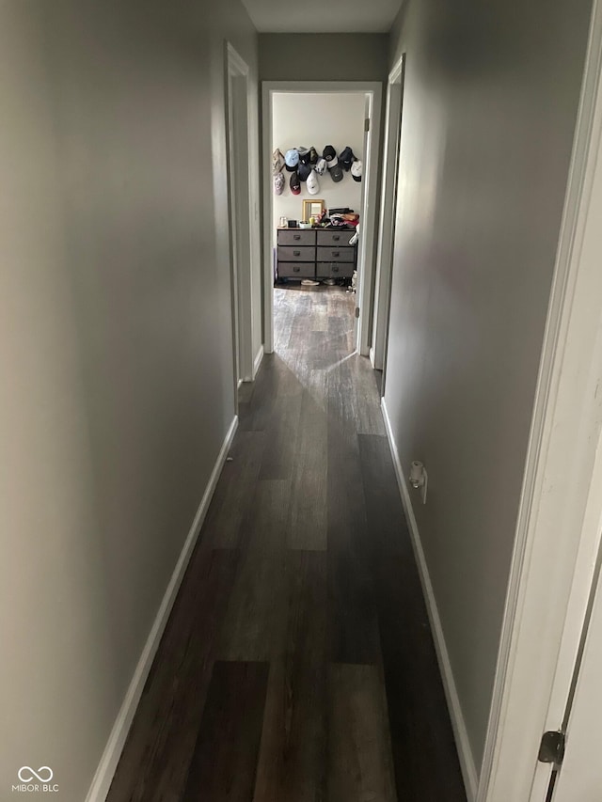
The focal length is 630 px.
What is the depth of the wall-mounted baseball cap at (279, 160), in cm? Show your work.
Opposite edges: (277, 148), (276, 174)
Physical size ≈ 32.4 cm
Size in pixels = √((277 − 276)² + (174 − 148)²) = 26 px
Depth = focal length × physical size / size in pixels = 630 × 32.4 / 26 = 785.1 cm
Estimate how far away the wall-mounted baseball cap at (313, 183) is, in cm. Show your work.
Opposite edges: (311, 170), (315, 194)
Physical size ≈ 30.6 cm
Size in pixels = √((315 − 311)² + (194 − 170)²) = 24 px
Depth = focal length × physical size / size in pixels = 630 × 30.6 / 24 = 803.2 cm
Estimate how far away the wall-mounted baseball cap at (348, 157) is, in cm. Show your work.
Opposite edges: (352, 149), (340, 165)
Physical size ≈ 24.9 cm
Size in pixels = √((352 − 340)² + (165 − 149)²) = 20 px
Depth = focal length × physical size / size in pixels = 630 × 24.9 / 20 = 784.4 cm
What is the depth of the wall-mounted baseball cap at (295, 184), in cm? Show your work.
Opposite edges: (294, 170), (296, 195)
Physical size ≈ 30.8 cm
Size in pixels = √((296 − 294)² + (195 − 170)²) = 25 px
Depth = focal length × physical size / size in pixels = 630 × 30.8 / 25 = 776.2 cm
